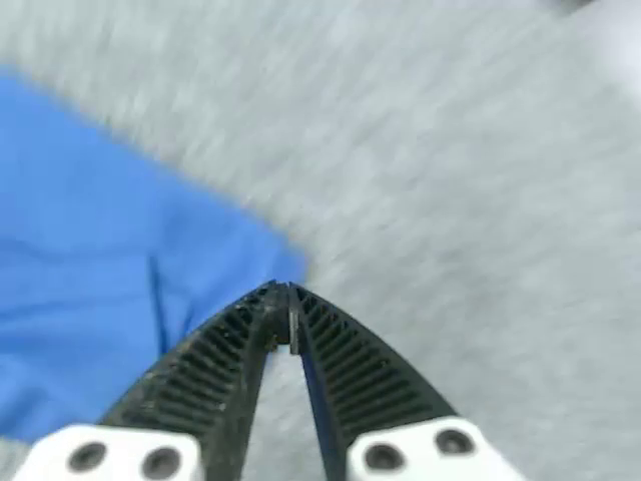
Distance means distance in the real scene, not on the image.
Between the point at (404, 396) and the point at (174, 150), how far is it?

0.188 m

Which object has the greater depth, the point at (42, 239) or the point at (430, 66)?

the point at (430, 66)

Distance, the point at (42, 239) to the point at (466, 170)?

0.233 m

How far off is the point at (504, 238) from the point at (314, 313)?

0.208 m

Depth of the point at (466, 170) minus depth of the point at (314, 313)?

0.161 m

How do the point at (504, 238) and the point at (174, 150) compare, which is closer to the camera?

the point at (174, 150)

Estimate the distance from the camera to the point at (404, 396).

0.089 m

